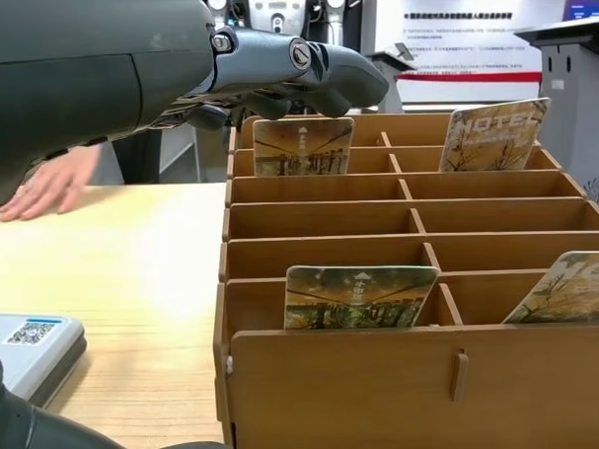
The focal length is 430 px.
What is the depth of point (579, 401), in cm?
18.2
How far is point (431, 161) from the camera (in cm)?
26.6
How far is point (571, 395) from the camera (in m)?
0.181
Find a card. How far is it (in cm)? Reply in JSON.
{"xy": [300, 145], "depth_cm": 23.1}
